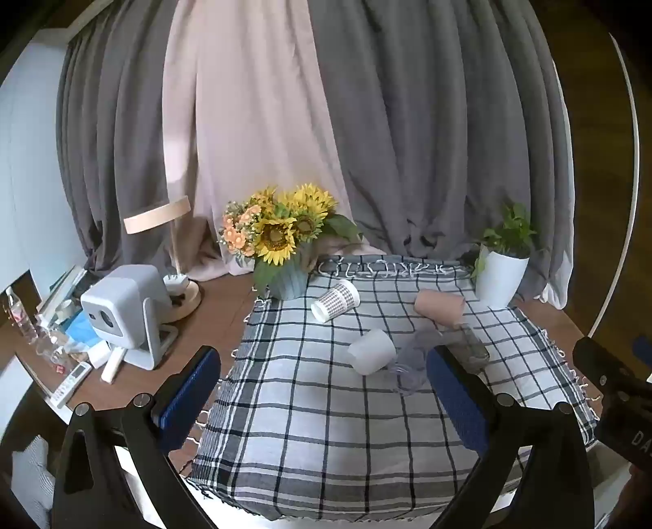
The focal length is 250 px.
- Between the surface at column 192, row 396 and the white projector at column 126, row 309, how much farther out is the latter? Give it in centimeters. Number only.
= 26.7
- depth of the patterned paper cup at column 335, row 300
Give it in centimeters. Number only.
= 52.8
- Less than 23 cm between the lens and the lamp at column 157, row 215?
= no
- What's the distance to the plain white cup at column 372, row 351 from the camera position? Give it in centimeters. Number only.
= 38.9
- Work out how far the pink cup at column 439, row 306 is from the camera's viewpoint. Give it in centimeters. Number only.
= 49.4
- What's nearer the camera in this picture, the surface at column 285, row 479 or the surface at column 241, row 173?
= surface at column 285, row 479
